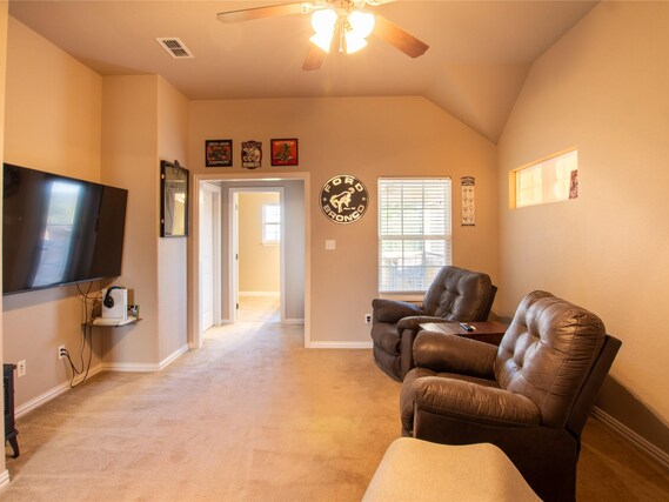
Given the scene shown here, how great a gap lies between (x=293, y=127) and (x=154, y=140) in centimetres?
147

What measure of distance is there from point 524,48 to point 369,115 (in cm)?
162

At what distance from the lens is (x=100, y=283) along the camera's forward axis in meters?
3.54

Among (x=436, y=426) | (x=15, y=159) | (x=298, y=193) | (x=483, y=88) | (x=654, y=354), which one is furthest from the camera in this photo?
(x=298, y=193)

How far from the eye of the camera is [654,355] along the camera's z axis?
2.18 metres

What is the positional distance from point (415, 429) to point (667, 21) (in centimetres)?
251

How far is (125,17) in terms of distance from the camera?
8.62ft

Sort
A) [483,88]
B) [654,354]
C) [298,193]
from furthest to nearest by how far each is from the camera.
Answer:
[298,193] → [483,88] → [654,354]

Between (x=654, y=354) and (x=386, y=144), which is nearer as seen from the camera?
(x=654, y=354)

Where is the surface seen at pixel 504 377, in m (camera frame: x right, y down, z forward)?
(0.90, 0.67, 2.00)

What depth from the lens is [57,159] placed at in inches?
119

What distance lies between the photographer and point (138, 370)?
11.7 ft

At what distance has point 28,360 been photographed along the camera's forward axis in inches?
109

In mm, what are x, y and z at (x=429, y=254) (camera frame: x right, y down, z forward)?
(1097, 42, 4360)

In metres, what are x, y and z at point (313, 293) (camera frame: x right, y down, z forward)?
(-0.25, 0.49, 4.31)

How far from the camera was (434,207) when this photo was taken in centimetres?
435

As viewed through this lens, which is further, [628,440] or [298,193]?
[298,193]

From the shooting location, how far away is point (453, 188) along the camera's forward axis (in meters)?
4.28

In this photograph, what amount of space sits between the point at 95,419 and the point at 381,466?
91.8 inches

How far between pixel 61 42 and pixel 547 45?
394cm

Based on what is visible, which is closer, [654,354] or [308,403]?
[654,354]

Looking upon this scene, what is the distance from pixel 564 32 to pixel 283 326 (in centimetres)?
450

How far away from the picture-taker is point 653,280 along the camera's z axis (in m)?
2.17
